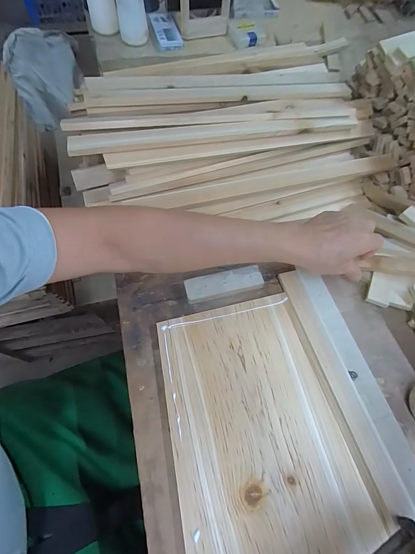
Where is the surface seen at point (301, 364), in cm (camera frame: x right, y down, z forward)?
(11.7, 10.9, 34.3)

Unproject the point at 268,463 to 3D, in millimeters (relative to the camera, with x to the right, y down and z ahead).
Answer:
(67, 200, 298)

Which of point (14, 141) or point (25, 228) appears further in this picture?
point (14, 141)

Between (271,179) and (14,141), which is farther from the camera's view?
(14,141)

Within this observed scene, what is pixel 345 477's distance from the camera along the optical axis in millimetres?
289

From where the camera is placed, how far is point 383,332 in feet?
1.221

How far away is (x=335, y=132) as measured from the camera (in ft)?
1.563

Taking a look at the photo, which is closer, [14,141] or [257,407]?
[257,407]

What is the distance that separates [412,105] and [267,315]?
0.425m

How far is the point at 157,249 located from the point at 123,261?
0.036 meters

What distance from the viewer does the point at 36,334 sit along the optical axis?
84.6 centimetres

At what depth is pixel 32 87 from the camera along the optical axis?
3.246ft

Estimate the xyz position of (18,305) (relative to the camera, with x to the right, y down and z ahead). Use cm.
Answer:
(-35.9, 5.7, 57.0)

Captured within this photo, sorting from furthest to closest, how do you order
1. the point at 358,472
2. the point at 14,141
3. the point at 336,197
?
the point at 14,141
the point at 336,197
the point at 358,472

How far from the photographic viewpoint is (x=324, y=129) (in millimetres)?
466

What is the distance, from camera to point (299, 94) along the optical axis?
51.1 cm

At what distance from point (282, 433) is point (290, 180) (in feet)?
1.155

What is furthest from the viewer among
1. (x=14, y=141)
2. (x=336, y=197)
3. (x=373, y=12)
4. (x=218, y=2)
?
(x=373, y=12)

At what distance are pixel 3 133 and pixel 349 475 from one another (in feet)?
2.310

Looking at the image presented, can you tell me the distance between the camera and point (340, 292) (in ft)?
1.292

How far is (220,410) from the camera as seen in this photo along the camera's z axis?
32.0cm

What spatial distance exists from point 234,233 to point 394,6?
3.085ft

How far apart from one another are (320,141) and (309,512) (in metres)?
0.513
